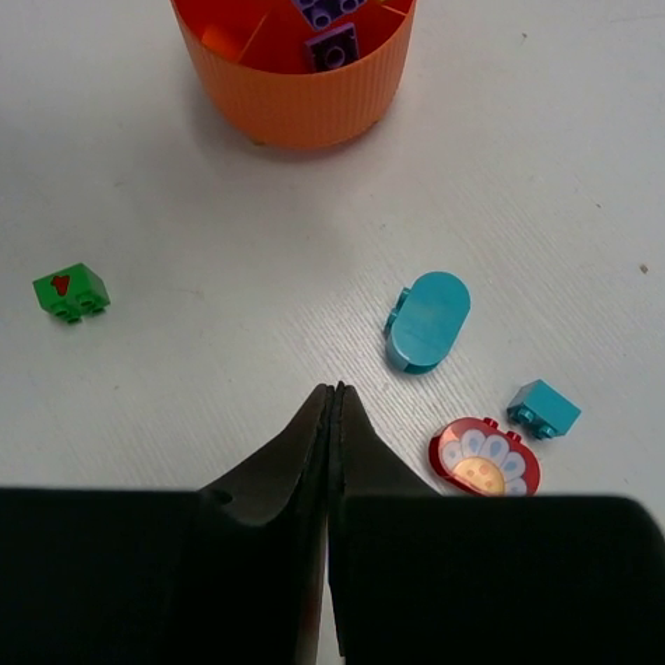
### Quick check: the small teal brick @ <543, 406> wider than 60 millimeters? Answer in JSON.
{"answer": false}

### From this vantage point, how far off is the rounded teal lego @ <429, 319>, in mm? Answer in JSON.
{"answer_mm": 337}

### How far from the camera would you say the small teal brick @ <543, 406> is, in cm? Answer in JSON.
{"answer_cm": 32.8}

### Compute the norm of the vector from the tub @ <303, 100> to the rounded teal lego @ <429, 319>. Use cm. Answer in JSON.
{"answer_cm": 15.0}

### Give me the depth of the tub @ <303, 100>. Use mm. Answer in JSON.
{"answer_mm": 321}

